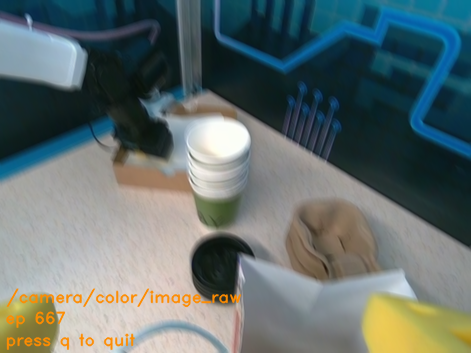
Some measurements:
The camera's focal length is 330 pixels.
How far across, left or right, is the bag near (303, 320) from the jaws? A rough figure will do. 3 inches right.
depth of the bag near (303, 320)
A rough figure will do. Maybe 10 inches.
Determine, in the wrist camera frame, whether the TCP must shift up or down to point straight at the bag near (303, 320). Camera frame says down.
